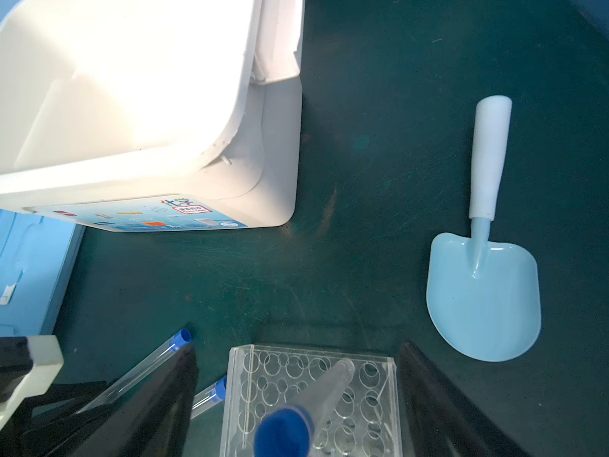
Query: If the arm reached for the image centre instead of the light blue toy shovel at (483, 300), which way would it need to shift to reach the light blue toy shovel at (483, 300), right or left?
Result: right
Query: Between the blue cap at (283, 433) and the light blue toy shovel at (483, 300), which has the larger pixel column number, counting from the image's left edge: the light blue toy shovel at (483, 300) or the blue cap at (283, 433)?
Result: the light blue toy shovel
Query: Suppose a robot must pull the white bin at (118, 118), not push it, so it lines up with the image centre. Which side of the white bin at (118, 118) should the gripper hold, left or right?
Result: right
